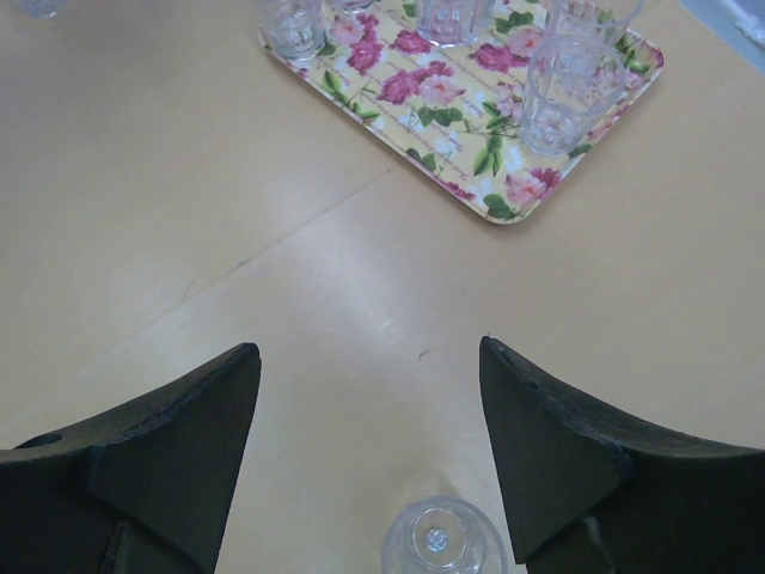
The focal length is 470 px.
Counting only the direction the gripper points, the floral tray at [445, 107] is ahead of the jaw tips by 29 centimetres.
Measured from the camera, the small tumbler at [575, 80] is 38 centimetres away.
To center on the floral tray, the arm must translate right.
The TCP must translate sideways to align with the small tumbler at [575, 80], by 16 centimetres right.
